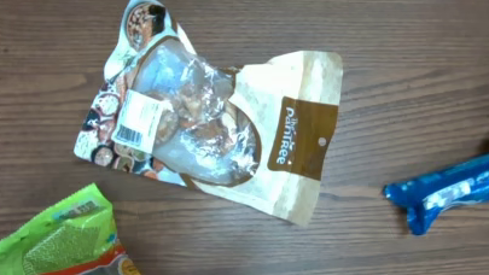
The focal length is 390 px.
**Question:** To get to the white barcode label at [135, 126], must the snack bag at [221, 132] move right or left in the picture?
**Answer:** Left

**Question:** Is the white barcode label narrow enough to grasp if the fingers open to 0.016 metres?
**Answer:** No

